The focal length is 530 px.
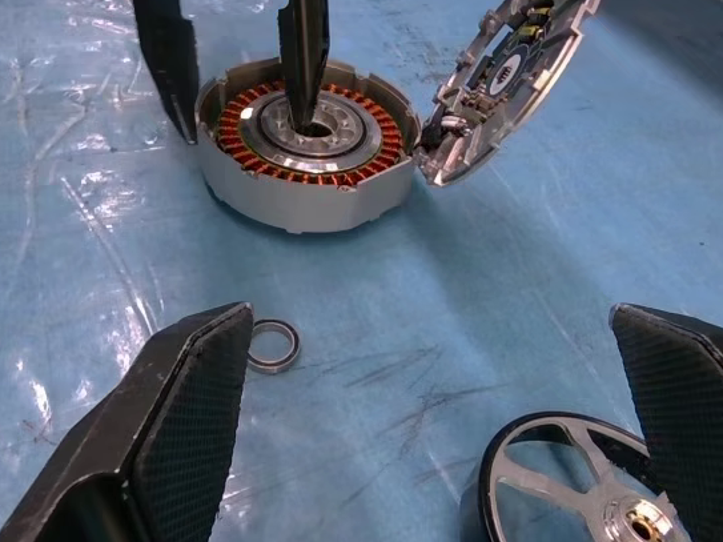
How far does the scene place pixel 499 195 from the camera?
0.27 m

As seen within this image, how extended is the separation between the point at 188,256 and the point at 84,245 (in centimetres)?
3.8

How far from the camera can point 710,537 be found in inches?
2.81

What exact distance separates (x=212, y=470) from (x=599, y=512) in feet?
0.35

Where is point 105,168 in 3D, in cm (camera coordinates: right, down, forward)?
(-11.2, -4.5, 23.1)

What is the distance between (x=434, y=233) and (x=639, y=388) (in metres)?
0.15

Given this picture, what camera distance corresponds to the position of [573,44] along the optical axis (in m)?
0.16

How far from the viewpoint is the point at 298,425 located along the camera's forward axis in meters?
0.17

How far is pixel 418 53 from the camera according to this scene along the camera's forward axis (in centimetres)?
36.0

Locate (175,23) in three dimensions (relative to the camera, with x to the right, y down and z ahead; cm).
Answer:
(-7.7, -10.3, 21.7)

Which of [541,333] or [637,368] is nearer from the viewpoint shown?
[637,368]

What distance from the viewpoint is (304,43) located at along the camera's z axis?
0.653 ft

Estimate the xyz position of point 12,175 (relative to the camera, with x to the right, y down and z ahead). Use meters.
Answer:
(-0.144, -0.040, 0.218)

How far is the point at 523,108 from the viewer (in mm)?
168

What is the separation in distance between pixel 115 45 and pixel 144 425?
0.982ft

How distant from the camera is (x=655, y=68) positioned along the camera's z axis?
0.40m

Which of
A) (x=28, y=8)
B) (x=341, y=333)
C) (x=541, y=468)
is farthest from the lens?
(x=28, y=8)

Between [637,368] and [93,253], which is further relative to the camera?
[93,253]

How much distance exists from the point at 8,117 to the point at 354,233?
0.17 metres

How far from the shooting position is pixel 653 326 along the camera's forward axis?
87 millimetres

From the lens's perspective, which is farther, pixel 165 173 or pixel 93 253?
pixel 165 173

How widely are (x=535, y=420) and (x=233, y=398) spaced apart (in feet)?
0.35

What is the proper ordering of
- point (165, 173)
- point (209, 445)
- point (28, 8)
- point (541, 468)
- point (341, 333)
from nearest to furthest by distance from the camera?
point (209, 445) < point (541, 468) < point (341, 333) < point (165, 173) < point (28, 8)
